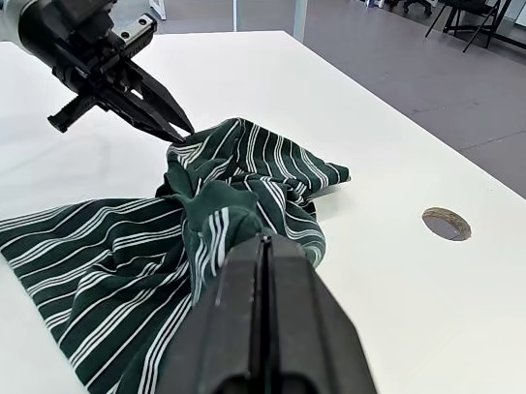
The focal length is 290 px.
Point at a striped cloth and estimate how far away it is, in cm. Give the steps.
Pixel: (114, 271)
Opposite edges: (49, 330), (321, 161)
Span in the image = √((321 − 49)² + (330 − 161)²) = 320 px
Physical span ≈ 29.0 cm
Depth = focal length × physical span / span in the image = 290 × 29.0 / 320 = 26.3 cm
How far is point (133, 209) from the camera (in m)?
0.281
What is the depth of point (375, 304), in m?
0.254
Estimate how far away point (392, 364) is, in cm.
22.2
